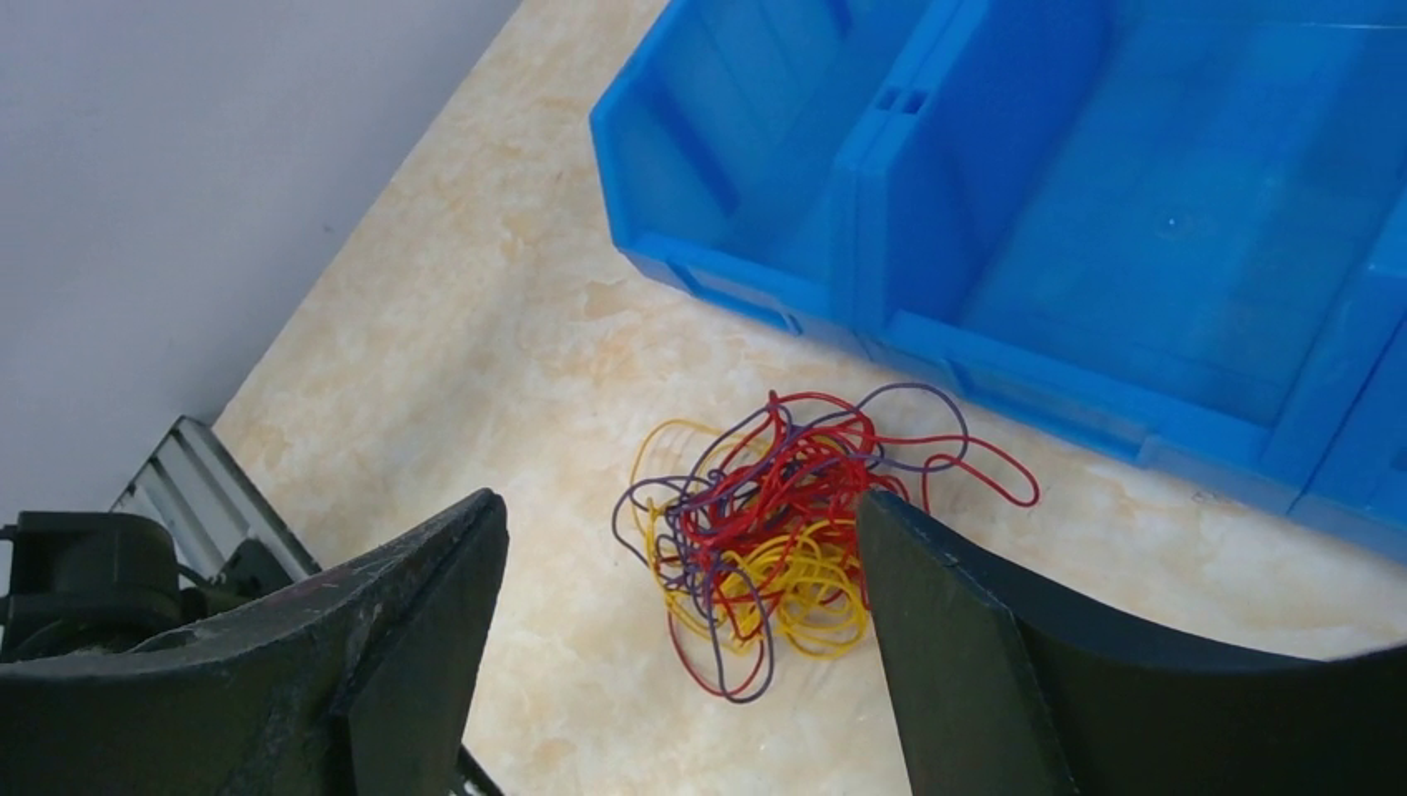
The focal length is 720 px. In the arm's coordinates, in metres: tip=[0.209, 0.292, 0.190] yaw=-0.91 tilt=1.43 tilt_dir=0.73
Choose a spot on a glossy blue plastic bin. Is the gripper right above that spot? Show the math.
Glossy blue plastic bin: at (1052, 198)
Going straight down, the gripper lands at: (893, 658)
Error right in the image ≈ 0.106 m
Error up in the image ≈ 0.194 m
Image right, in the arm's axes = (cos(yaw), sin(yaw)) = (cos(-0.91), sin(-0.91)) = (0.614, -0.790)
Image up, in the arm's axes = (-sin(yaw), cos(yaw)) = (0.790, 0.614)
Move = error right × image right + error up × image up = 0.106 × (0.614, -0.790) + 0.194 × (0.790, 0.614) = (0.218, 0.035) m
Goal = tip + move = (0.209, 0.292) + (0.218, 0.035) = (0.427, 0.327) m
Distance to move = √(0.218² + 0.035²) = 0.221 m
Lined up (within 0.02 m)? 0.221 ≥ 0.02, so no
